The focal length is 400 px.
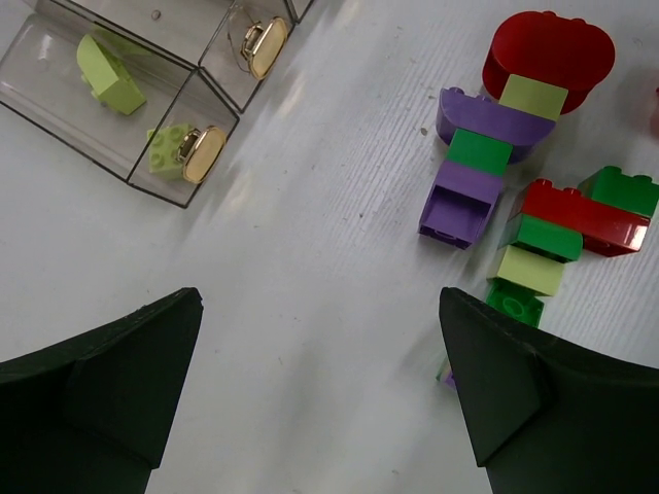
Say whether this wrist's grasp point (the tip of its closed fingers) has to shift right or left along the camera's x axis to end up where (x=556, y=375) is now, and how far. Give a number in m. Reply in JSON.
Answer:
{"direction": "right", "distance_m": 0.046}

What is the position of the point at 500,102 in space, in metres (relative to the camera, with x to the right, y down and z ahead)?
(0.092, -0.082, 0.219)

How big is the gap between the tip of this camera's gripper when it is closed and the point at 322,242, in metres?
0.126

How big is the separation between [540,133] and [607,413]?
0.624ft

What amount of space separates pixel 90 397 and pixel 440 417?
213 millimetres

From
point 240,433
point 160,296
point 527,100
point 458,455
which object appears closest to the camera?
point 527,100

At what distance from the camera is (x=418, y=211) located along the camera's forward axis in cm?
26.5

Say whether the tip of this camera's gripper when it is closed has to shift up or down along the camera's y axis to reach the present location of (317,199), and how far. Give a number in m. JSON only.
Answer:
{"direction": "up", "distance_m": 0.053}

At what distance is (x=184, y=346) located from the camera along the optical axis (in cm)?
13.8

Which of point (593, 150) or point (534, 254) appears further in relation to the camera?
point (593, 150)

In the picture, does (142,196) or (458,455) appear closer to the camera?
(458,455)

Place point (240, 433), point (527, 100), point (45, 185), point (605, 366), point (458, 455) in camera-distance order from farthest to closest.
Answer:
point (45, 185), point (240, 433), point (458, 455), point (527, 100), point (605, 366)

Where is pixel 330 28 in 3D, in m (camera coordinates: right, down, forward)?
(-0.002, -0.164, 0.293)

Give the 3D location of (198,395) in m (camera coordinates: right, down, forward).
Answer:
(-0.092, 0.098, 0.275)

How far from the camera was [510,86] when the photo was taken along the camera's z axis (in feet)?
0.717

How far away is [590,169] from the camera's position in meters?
0.250

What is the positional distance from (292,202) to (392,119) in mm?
89

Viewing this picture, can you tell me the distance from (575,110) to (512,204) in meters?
0.073

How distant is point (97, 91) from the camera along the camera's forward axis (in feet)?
0.921

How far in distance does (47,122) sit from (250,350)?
252 mm

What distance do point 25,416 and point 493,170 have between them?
0.213 m

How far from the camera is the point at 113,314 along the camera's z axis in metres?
0.294

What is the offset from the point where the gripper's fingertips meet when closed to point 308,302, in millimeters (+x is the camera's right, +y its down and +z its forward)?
(-10, 17, 121)

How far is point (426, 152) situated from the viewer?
0.883ft

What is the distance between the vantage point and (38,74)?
33.2cm

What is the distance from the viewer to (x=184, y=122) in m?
0.246

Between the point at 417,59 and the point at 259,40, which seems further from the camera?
the point at 417,59
